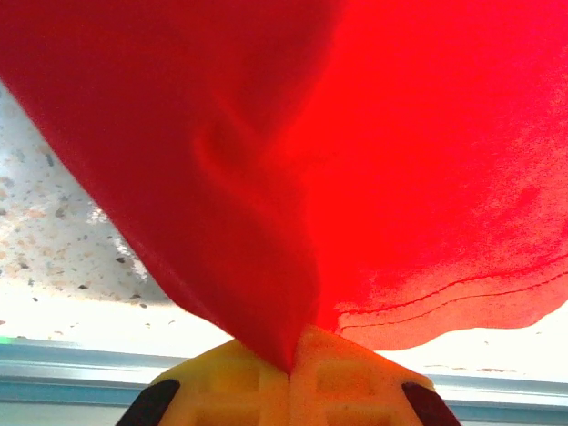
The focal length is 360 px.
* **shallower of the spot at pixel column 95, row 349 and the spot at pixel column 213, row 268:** the spot at pixel column 213, row 268
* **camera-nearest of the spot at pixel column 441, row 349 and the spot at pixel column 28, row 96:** the spot at pixel column 28, row 96
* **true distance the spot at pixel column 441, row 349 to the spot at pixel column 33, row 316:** 0.130 meters
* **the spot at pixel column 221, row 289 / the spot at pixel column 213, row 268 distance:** 0.006 meters
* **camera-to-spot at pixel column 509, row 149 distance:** 0.090 meters
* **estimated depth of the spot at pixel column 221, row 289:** 0.086 meters
